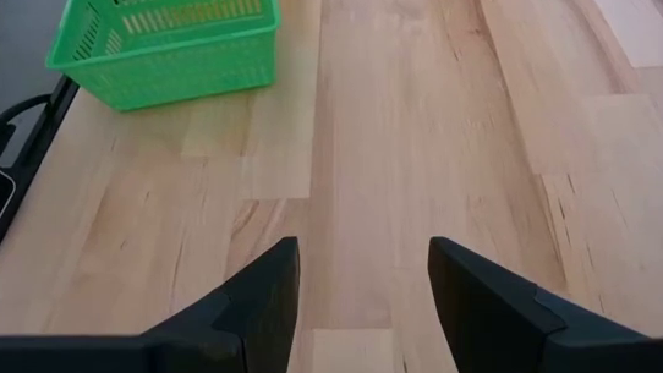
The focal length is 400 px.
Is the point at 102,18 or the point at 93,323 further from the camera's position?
the point at 102,18

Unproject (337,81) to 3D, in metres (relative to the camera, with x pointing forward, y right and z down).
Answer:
(0.299, 0.004, -0.079)

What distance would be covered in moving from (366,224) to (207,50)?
153mm

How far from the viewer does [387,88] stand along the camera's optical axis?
11.46 inches

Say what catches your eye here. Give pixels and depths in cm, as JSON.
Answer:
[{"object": "wooden tabletop", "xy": [395, 144], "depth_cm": 26.4}]

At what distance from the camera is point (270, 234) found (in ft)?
0.776

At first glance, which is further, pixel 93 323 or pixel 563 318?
pixel 93 323

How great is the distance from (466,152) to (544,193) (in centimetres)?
5.2

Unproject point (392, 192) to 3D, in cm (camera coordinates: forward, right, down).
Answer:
(24.5, 3.7, 0.4)

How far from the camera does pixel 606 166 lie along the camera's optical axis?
0.794 ft

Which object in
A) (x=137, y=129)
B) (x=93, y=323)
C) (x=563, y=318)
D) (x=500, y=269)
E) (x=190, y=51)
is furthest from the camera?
(x=137, y=129)

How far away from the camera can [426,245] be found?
22.5 centimetres

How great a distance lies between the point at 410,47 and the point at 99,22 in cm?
24.7

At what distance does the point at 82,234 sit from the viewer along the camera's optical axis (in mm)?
247

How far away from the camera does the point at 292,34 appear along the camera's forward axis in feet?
1.092

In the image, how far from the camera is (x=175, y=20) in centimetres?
33.7

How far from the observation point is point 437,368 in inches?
7.53

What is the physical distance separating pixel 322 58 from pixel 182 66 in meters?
0.107
